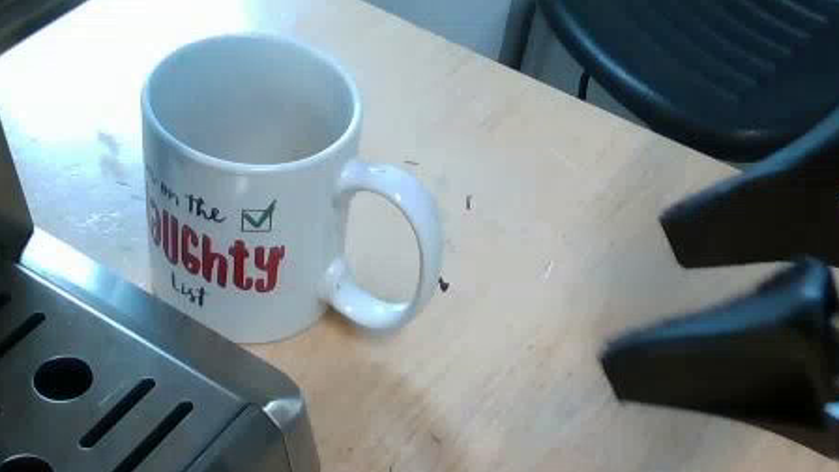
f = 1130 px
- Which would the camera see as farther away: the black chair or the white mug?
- The black chair.
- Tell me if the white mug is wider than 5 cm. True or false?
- True.
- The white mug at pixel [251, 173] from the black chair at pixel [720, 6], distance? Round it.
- 79 cm.
